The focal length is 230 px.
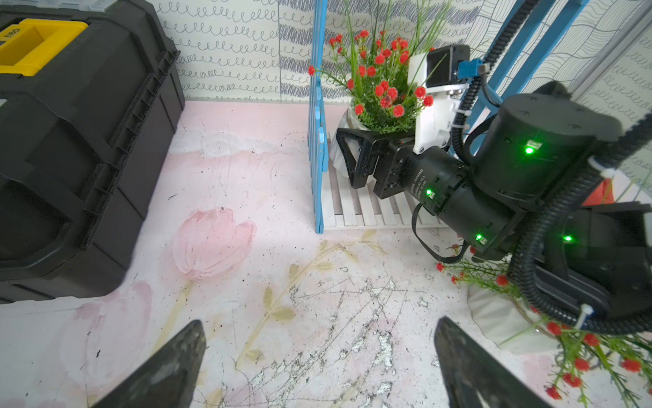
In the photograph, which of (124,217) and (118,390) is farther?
(124,217)

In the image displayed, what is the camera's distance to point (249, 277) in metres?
0.308

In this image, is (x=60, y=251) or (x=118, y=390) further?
(x=60, y=251)

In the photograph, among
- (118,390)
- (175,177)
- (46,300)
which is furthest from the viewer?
(175,177)

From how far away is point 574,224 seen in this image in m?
0.188

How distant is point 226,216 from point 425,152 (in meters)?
0.287

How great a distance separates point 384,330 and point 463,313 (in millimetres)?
114

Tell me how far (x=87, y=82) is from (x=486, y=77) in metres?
0.392

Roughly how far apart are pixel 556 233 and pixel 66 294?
465 mm

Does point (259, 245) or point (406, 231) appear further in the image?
point (406, 231)

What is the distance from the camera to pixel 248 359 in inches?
10.14

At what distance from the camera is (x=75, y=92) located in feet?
0.740

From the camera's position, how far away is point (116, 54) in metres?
0.282

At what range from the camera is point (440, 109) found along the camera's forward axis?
23.6 cm

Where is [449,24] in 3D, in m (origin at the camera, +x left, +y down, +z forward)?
(-0.260, -0.356, 0.497)

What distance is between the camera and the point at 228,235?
33.8 centimetres

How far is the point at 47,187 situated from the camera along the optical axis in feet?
0.603

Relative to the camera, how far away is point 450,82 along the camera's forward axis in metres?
0.217

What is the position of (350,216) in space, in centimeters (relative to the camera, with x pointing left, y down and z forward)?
(-3.6, 1.7, 35.9)

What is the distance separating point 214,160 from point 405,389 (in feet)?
1.376

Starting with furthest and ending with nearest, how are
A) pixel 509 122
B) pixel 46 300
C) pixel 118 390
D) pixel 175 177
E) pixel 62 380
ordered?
pixel 175 177, pixel 46 300, pixel 62 380, pixel 509 122, pixel 118 390

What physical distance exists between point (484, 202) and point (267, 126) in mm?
412

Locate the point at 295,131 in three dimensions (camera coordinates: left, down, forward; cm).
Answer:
(6.6, -14.3, 48.9)
